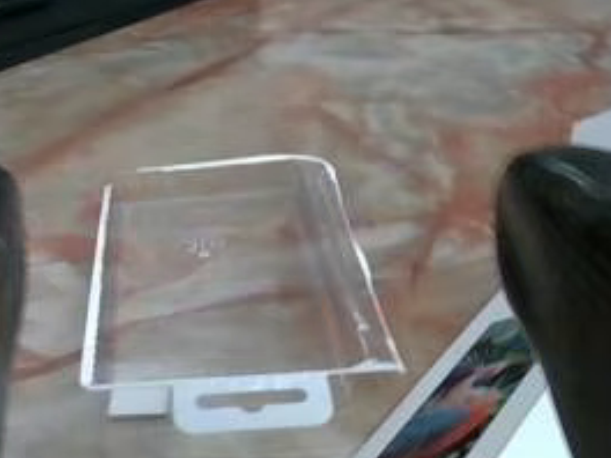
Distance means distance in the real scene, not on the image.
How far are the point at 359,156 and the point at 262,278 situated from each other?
0.453ft

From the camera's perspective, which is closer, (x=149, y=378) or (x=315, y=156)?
(x=149, y=378)

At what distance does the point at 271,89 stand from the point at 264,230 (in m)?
0.206

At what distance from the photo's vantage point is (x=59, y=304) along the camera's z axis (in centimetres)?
37.1

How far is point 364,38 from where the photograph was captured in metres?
0.708

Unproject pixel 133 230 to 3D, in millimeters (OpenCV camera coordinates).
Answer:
(-80, 1, 426)

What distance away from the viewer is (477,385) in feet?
0.924

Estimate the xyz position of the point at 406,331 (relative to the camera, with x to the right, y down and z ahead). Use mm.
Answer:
(35, 38, 348)

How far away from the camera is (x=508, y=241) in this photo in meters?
0.104

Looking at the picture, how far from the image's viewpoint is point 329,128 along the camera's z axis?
1.771ft

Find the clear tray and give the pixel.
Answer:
[232,262]

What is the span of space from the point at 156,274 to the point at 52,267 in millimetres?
49

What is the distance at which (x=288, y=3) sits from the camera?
32.49 inches

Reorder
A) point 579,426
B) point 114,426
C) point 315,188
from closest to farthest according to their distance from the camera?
point 579,426
point 114,426
point 315,188

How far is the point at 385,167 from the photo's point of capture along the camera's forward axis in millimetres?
485

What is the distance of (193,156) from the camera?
1.670ft

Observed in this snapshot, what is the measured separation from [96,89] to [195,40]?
12.8 centimetres
